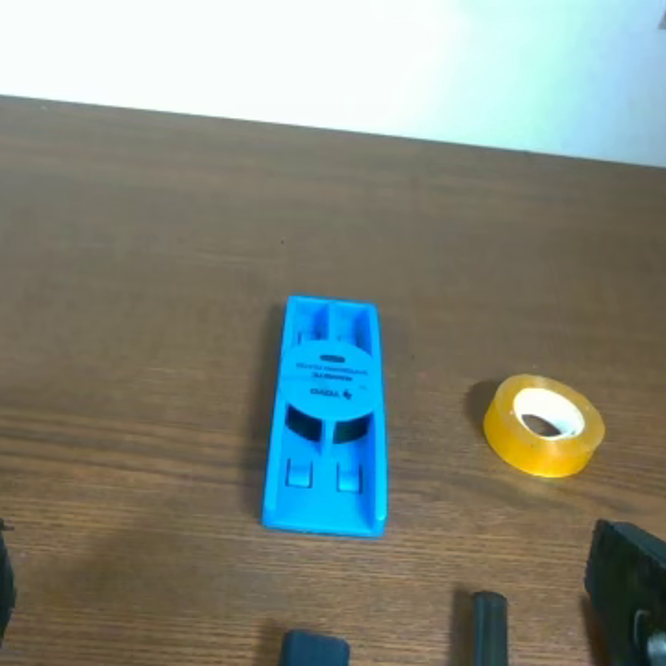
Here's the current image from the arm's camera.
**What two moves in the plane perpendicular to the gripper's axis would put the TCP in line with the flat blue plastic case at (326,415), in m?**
The gripper should go 0.009 meters to the right and 0.079 meters down.

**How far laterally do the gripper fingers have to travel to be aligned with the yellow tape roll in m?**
Roughly 0.127 meters to the right.

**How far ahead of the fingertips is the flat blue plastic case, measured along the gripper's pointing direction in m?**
I'd say 0.164 meters.

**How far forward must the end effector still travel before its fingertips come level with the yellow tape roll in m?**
I'd say 0.201 meters.

